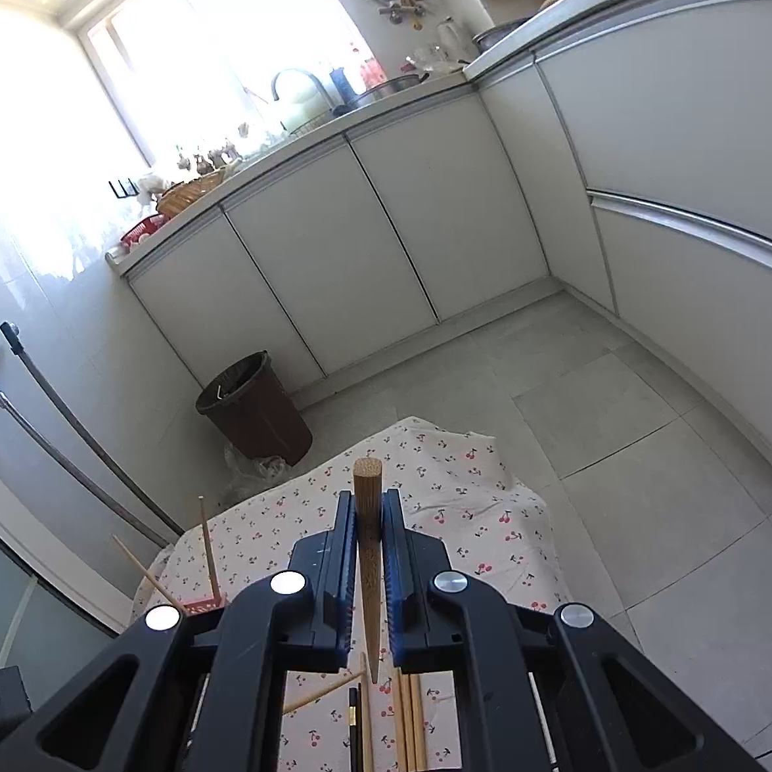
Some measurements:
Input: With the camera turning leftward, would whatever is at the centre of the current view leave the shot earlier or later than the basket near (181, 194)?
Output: earlier
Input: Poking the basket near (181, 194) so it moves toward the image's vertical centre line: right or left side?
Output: left
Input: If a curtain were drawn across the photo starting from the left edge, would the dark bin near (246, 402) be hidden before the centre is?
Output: yes
